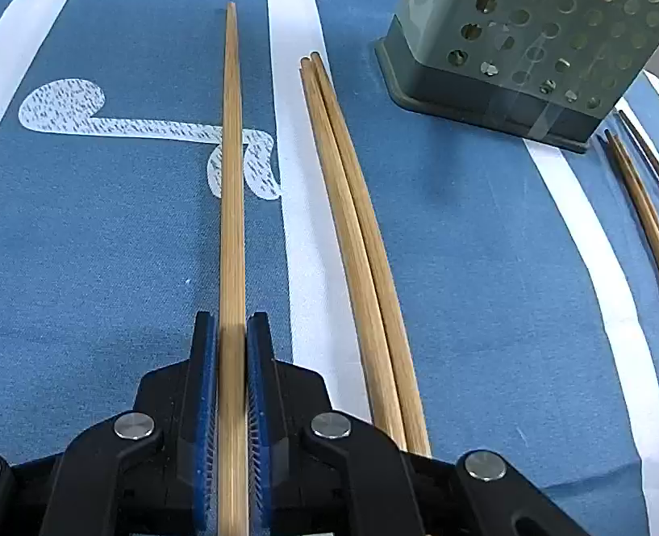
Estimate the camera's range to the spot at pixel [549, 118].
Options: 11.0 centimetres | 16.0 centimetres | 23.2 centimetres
23.2 centimetres
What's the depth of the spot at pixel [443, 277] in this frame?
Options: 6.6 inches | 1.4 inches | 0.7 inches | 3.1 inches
6.6 inches
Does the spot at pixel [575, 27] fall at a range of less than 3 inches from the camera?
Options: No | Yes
No
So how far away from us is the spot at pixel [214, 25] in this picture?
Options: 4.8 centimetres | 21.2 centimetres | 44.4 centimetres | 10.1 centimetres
21.2 centimetres
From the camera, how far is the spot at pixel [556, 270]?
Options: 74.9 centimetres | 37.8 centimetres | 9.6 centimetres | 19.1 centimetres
19.1 centimetres
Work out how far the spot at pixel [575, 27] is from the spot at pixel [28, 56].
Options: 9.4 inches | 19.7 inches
9.4 inches
